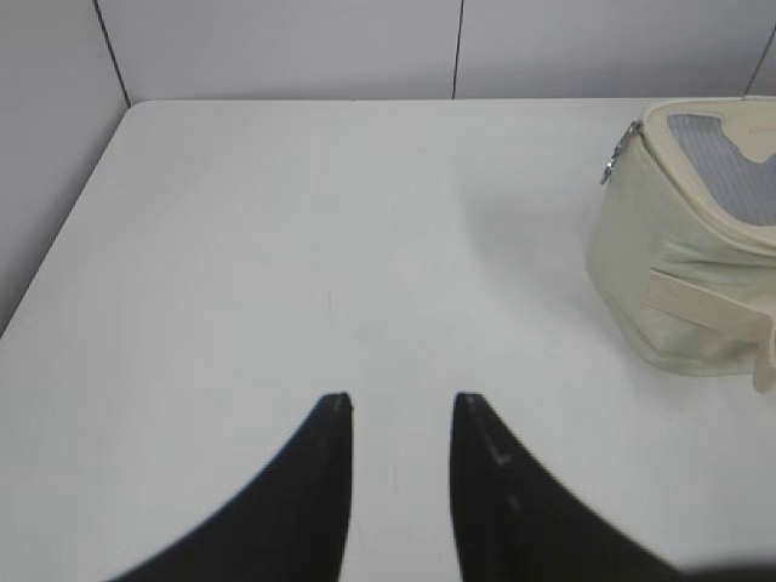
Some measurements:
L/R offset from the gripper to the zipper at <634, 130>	0.163 metres right
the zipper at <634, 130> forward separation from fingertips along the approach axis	0.314 metres
